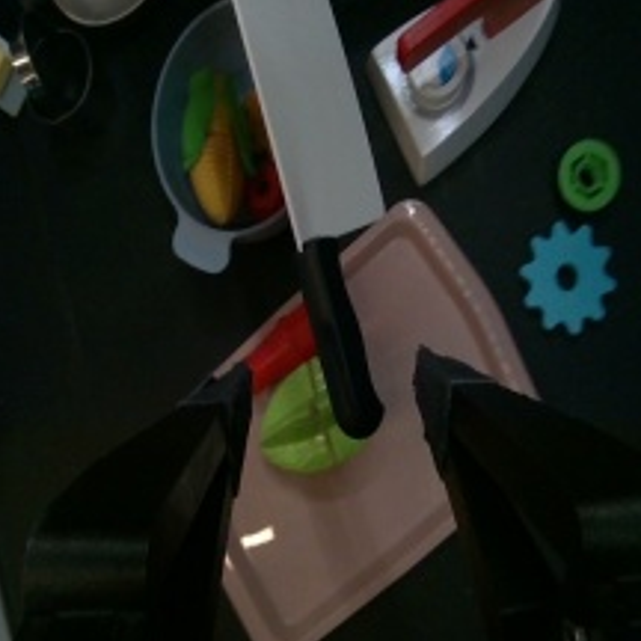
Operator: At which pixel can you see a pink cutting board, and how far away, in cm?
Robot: (x=405, y=526), 30.3 cm
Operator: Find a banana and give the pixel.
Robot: I don't see any banana in this image.
